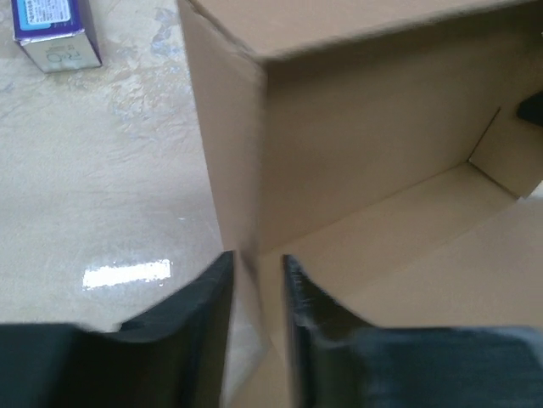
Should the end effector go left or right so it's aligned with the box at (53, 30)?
left
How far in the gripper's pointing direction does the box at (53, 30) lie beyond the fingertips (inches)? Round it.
8 inches
